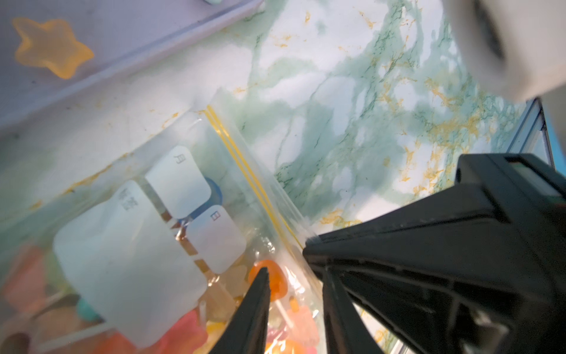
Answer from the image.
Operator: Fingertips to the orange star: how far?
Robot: 13.2 centimetres
